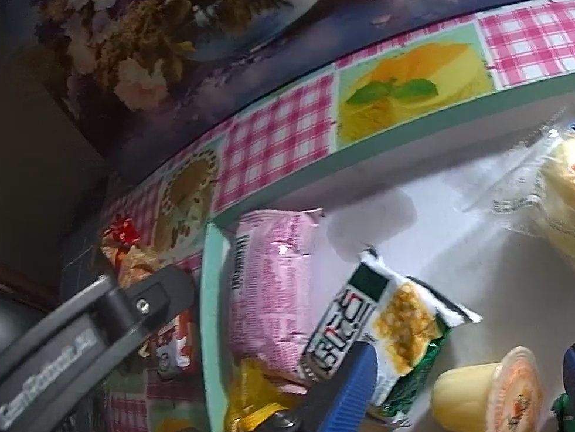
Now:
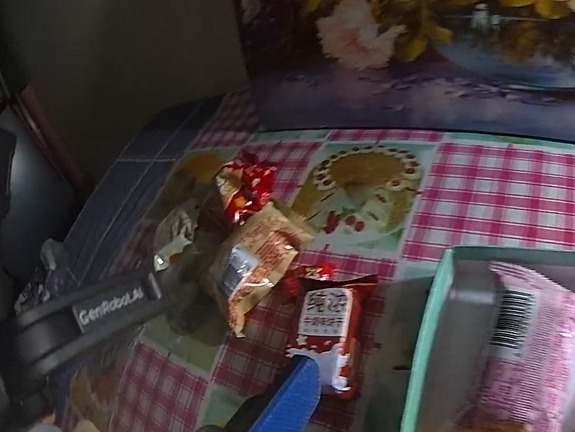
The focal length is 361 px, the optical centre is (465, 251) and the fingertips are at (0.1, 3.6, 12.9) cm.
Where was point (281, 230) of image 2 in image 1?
[137, 264]
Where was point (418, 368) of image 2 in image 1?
[207, 331]
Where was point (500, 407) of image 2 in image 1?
[240, 342]
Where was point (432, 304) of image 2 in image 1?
[205, 273]
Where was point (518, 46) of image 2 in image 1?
[237, 18]
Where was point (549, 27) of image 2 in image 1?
out of view
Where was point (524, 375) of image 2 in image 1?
[247, 309]
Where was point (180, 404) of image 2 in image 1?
[139, 427]
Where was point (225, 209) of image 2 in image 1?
[114, 267]
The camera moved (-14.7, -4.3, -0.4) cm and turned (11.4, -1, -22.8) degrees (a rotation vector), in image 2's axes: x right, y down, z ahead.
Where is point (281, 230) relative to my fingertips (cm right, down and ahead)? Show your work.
Same point in image 1: (137, 264)
Lens distortion: too large to triangulate
Estimated depth ≈ 23.1 cm
Right of the camera ≈ -13.0 cm
Down from the camera ≈ -1.5 cm
Offset = (right, down, depth) − fingertips = (-13.0, -1.5, 23.1) − (0.1, 3.6, 12.9) = (-13.1, -5.1, 10.2) cm
Is that point where the fingertips would close? no
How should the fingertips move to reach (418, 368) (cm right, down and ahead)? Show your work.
Same point in image 1: (207, 331)
Lens distortion: too large to triangulate
Estimated depth ≈ 17.7 cm
Right of the camera ≈ -2.4 cm
Down from the camera ≈ 6.0 cm
Offset = (right, down, depth) − fingertips = (-2.4, 6.0, 17.7) − (0.1, 3.6, 12.9) = (-2.5, 2.4, 4.8) cm
Is that point where the fingertips would close? no
